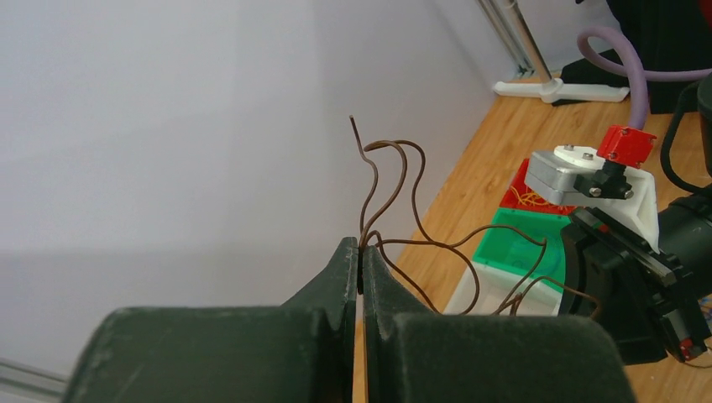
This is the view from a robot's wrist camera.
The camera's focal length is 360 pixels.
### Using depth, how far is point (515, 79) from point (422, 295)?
Approximately 673 millimeters.

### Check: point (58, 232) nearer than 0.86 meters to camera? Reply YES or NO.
YES.

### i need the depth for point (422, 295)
Approximately 800 millimeters.

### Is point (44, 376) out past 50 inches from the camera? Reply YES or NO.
NO.

